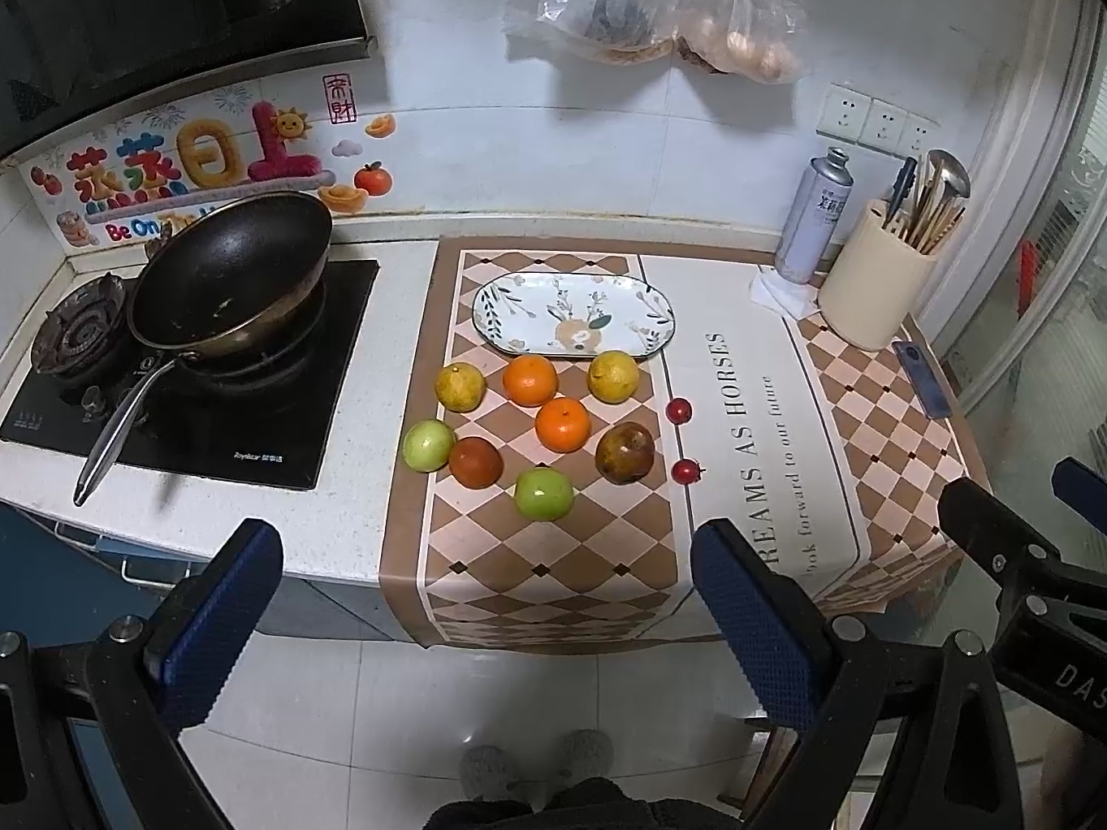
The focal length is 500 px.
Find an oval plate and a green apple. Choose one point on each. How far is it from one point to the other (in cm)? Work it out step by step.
Oval plate: at (551, 313), depth ≈ 68.0 cm
Green apple: at (546, 493), depth ≈ 48.0 cm
Difference across the image ≈ 20.4 cm
Depth difference = 68.0 - 48.0 = 20.0 cm
Total distance = sqrt(difference across the image^2 + depth difference^2) = sqrt(20.4^2 + 20.0^2) = 28.6 cm
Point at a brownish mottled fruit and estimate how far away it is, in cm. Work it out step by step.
Position in the image: (623, 456)
Edge pixels: (596, 468), (653, 439)
Apparent span = sqrt((653 - 596)^2 + (468 - 439)^2) = 64 px
True span ≈ 6.7 cm
Distance from the camera = focal length * true span / apparent span = 500 * 6.7 / 64 = 52.3 cm
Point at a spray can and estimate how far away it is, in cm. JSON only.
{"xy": [826, 182], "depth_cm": 57.4}
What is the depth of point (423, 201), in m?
0.77
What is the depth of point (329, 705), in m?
0.99
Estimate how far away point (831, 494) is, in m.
0.49
